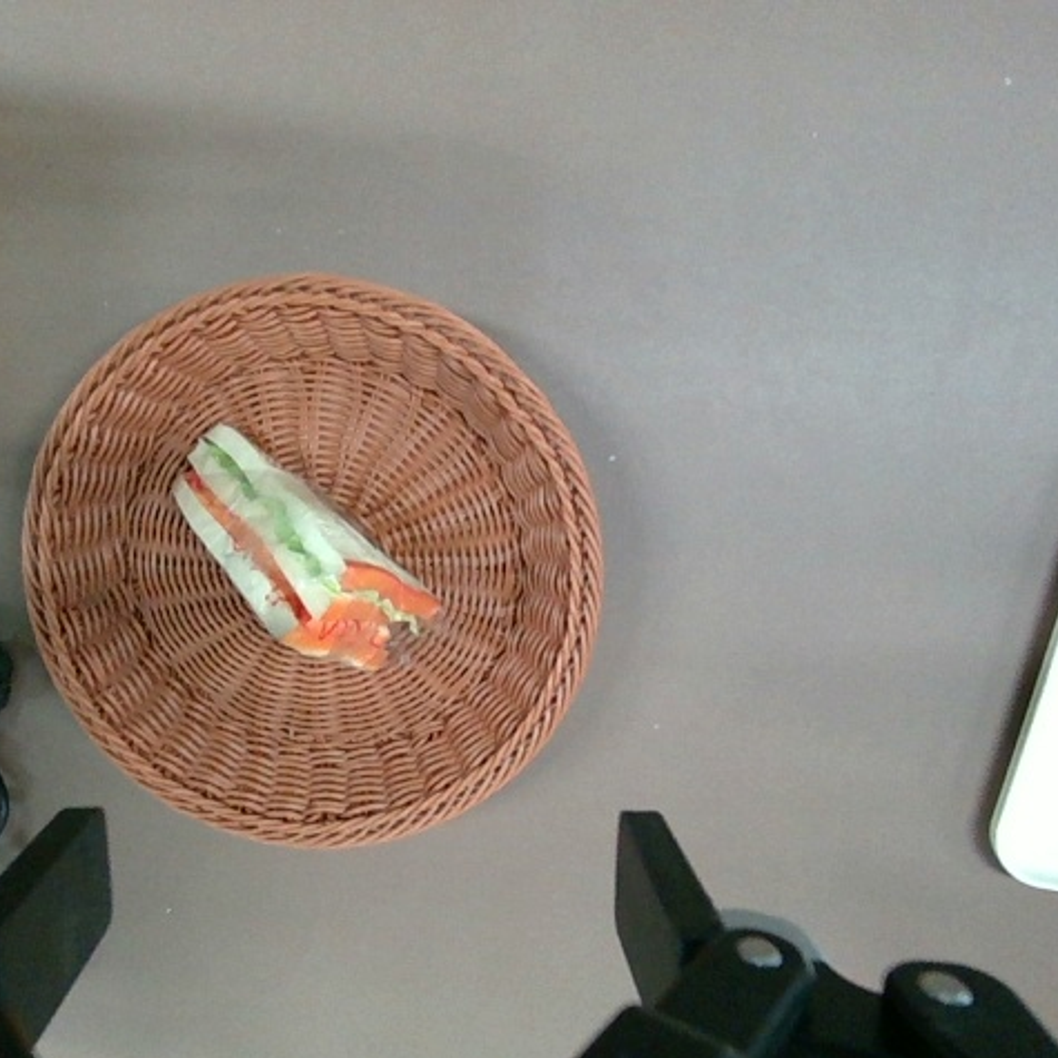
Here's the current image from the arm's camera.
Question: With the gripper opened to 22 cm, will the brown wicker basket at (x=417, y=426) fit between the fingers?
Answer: No.

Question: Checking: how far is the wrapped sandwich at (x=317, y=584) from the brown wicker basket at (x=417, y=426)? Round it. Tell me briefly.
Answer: Around 12 cm, point to point.

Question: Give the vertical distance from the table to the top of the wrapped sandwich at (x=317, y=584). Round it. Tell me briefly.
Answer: Its top is 11 cm up.

